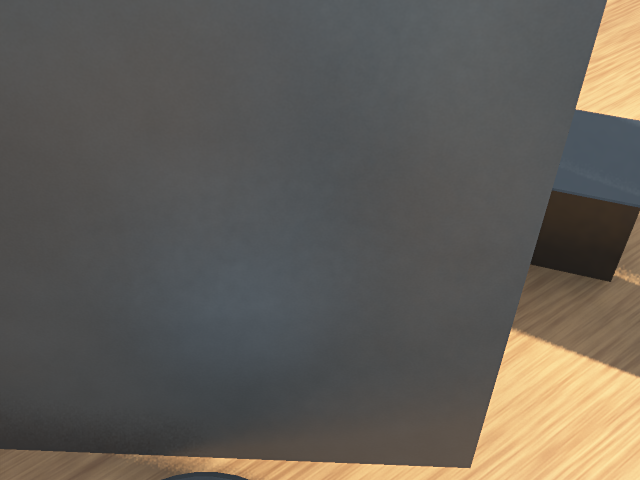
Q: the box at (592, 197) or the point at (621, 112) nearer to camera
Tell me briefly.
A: Looks like the box at (592, 197).
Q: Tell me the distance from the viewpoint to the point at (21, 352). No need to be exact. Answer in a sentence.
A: It's about 27 cm away.
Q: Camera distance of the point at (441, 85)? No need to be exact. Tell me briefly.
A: Looks like 19 cm.
